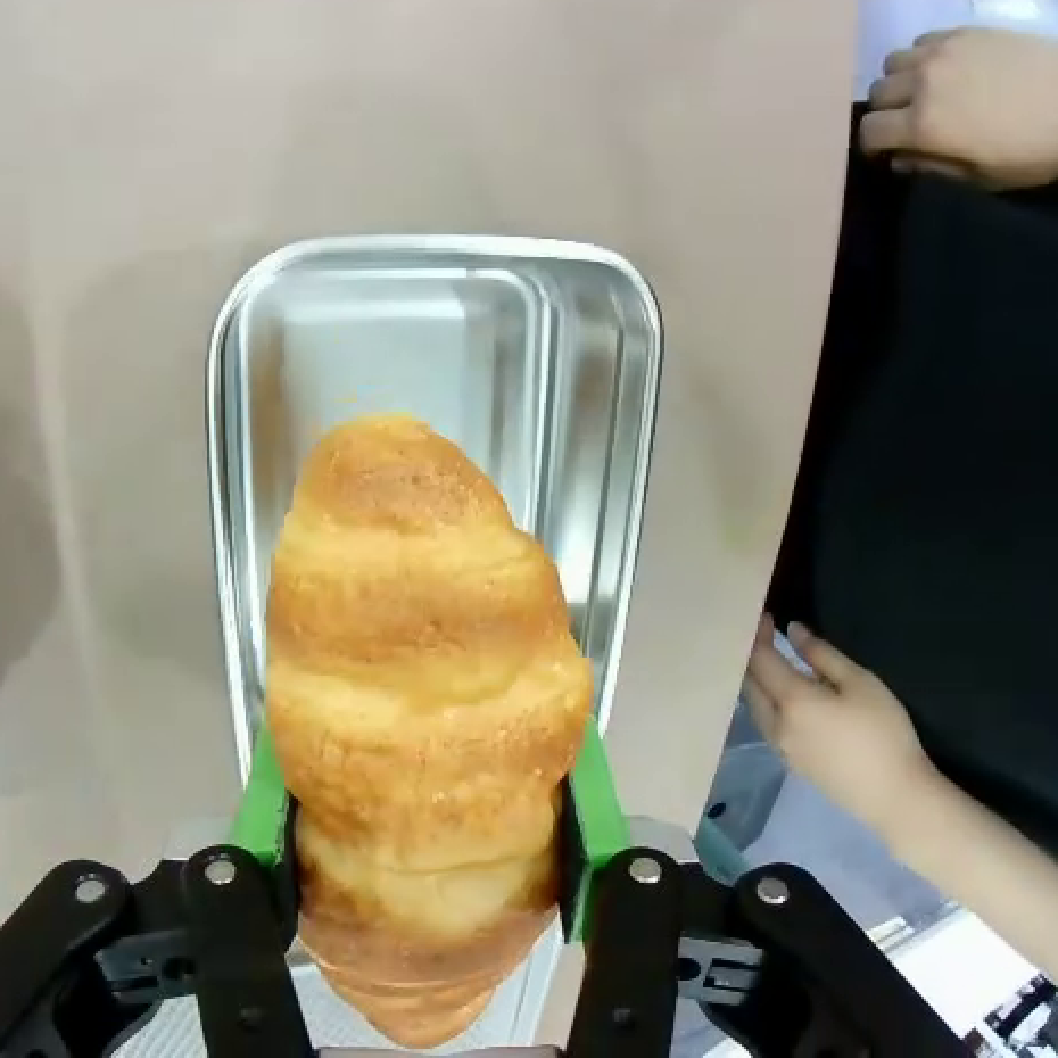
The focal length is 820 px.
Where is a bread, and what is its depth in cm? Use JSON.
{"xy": [419, 720], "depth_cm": 10.7}
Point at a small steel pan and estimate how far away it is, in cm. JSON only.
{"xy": [387, 333], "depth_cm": 25.9}
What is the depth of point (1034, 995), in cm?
252.5
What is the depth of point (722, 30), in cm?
24.9
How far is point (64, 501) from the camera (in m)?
0.24
